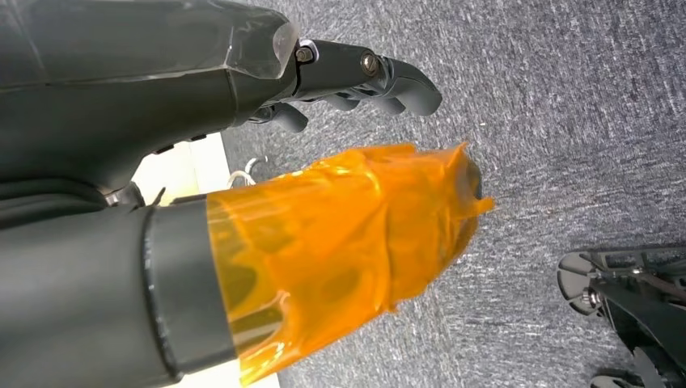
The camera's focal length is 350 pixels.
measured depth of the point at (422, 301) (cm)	73.5
